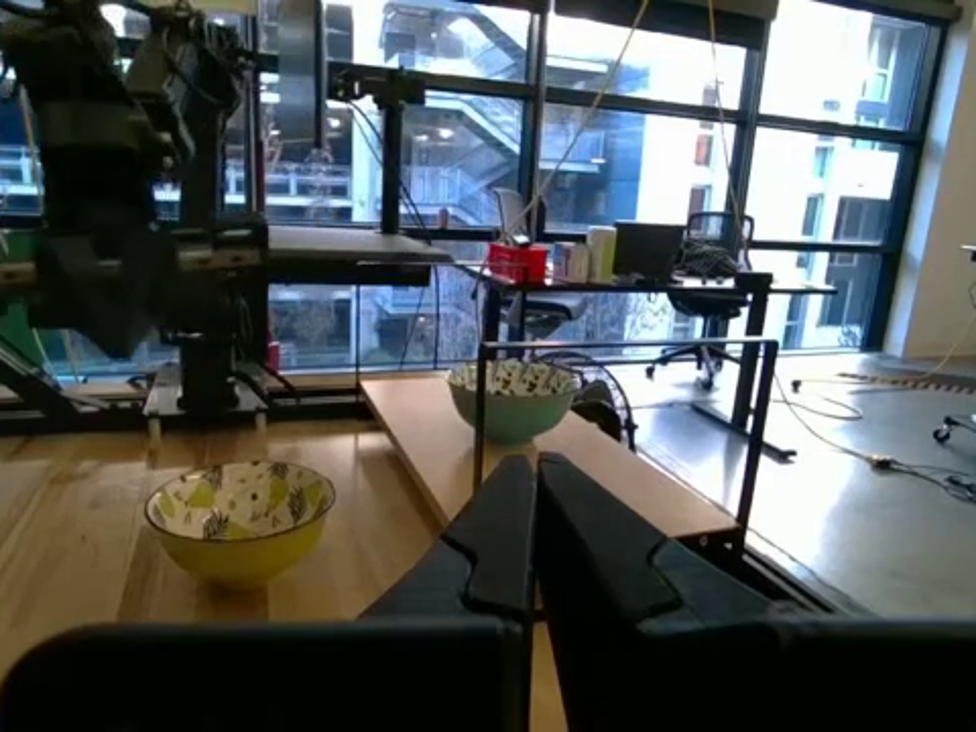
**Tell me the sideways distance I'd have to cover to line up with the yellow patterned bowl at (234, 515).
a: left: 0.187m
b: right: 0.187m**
a

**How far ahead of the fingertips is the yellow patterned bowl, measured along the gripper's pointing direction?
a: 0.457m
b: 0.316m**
b

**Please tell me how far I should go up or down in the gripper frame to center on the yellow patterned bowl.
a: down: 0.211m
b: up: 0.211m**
a

